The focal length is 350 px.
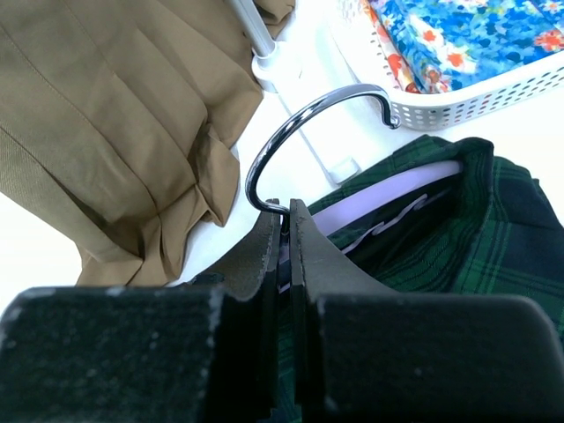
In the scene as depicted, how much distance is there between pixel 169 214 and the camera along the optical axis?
40.1 cm

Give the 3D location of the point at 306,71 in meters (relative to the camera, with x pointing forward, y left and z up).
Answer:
(0.419, -0.024, 0.173)

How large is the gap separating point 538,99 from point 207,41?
12.89 inches

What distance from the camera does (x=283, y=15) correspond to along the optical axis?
17.12 inches

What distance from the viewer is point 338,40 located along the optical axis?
31.3cm

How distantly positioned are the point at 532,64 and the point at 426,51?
0.089 meters

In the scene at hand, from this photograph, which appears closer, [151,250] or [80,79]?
[80,79]

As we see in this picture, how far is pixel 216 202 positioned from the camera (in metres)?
0.383

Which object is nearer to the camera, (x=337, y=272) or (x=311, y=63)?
(x=337, y=272)

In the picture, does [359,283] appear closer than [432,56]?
Yes

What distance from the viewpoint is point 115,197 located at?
29.6cm

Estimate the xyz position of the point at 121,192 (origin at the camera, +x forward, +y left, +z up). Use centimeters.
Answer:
(29.8, 14.3, 1.9)

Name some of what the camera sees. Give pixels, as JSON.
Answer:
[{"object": "hanger", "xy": [400, 186]}]

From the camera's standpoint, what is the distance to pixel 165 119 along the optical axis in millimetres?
321

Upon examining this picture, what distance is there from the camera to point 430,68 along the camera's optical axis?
30.2 cm

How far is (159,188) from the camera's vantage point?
13.48 inches

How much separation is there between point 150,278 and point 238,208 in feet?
0.418

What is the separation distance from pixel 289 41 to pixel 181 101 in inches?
7.39
